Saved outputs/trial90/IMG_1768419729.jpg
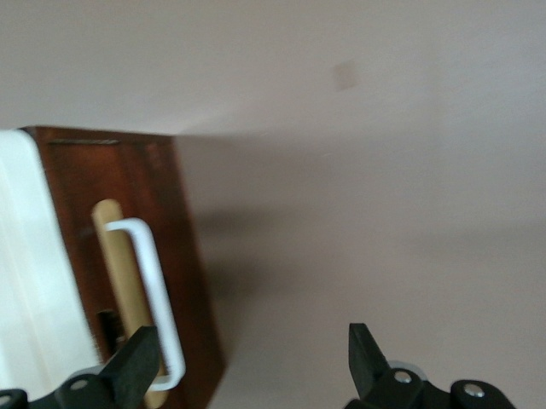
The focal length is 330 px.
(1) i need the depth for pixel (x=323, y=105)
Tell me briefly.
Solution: Its depth is about 392 millimetres.
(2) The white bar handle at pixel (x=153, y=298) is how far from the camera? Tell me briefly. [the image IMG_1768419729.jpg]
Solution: The camera is 302 millimetres from the white bar handle at pixel (x=153, y=298).
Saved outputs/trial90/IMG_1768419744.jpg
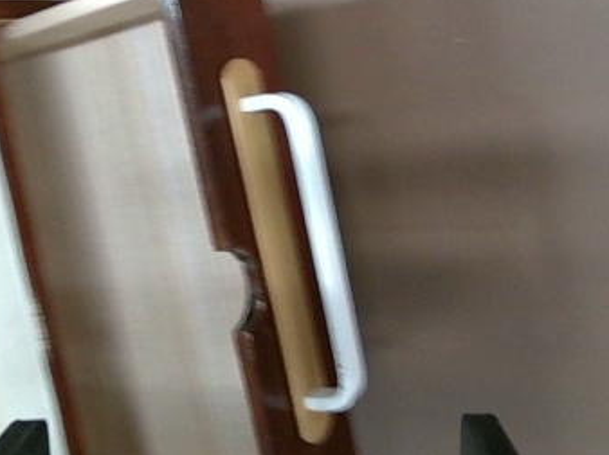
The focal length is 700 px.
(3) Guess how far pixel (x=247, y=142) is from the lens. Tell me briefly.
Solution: 313 millimetres from the camera.
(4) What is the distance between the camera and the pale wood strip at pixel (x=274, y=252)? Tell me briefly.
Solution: The camera is 324 millimetres from the pale wood strip at pixel (x=274, y=252).
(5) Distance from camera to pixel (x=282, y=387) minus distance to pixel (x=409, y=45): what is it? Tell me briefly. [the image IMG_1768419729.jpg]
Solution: That's about 120 millimetres.
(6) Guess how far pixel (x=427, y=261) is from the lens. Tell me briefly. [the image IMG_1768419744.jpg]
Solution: Roughly 491 millimetres from the viewpoint.
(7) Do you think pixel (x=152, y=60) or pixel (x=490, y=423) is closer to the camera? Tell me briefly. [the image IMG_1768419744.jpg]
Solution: Pixel (x=490, y=423) is nearer the lens.
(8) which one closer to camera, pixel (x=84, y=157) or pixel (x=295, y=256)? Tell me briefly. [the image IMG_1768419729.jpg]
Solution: Pixel (x=84, y=157) is in front.
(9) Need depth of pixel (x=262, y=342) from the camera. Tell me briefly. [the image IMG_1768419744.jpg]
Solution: About 321 millimetres from the camera.
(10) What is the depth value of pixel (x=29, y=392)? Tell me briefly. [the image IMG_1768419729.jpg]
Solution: 217 millimetres from the camera.
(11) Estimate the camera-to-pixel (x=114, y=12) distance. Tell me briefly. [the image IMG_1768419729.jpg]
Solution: Looks like 417 millimetres.
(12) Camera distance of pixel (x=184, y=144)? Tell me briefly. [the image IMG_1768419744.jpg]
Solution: 393 millimetres.
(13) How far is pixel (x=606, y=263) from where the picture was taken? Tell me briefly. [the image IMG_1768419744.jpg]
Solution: Estimated at 430 millimetres.
